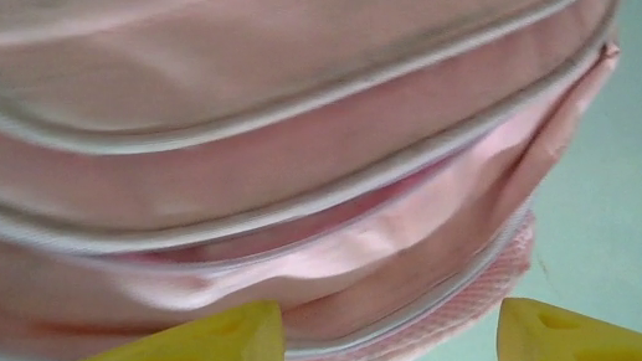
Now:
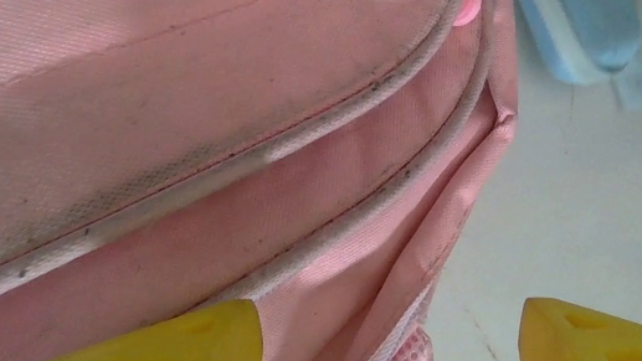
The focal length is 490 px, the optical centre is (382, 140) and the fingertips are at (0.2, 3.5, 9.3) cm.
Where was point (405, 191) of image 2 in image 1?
[558, 84]
